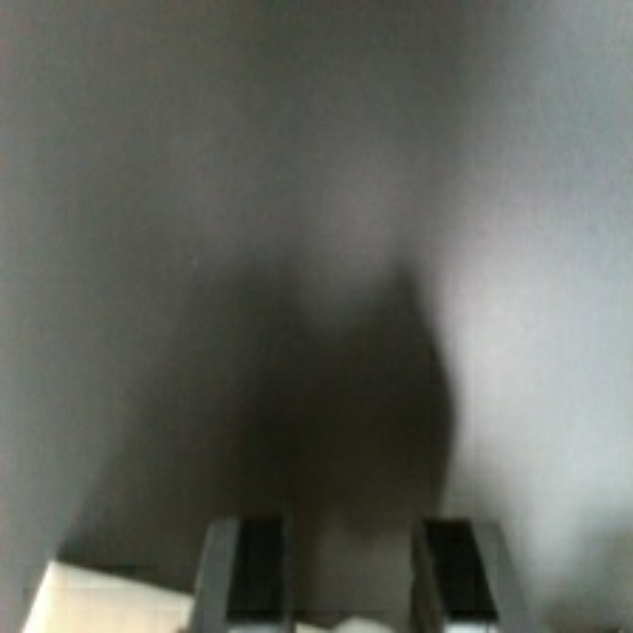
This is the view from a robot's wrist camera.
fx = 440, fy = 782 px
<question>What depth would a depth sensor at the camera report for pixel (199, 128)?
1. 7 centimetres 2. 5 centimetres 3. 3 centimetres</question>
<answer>1.</answer>
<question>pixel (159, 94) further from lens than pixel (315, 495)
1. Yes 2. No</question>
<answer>2.</answer>
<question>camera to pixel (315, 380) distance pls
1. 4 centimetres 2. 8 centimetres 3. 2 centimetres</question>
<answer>2.</answer>
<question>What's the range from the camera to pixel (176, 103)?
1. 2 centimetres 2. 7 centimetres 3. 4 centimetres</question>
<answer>2.</answer>
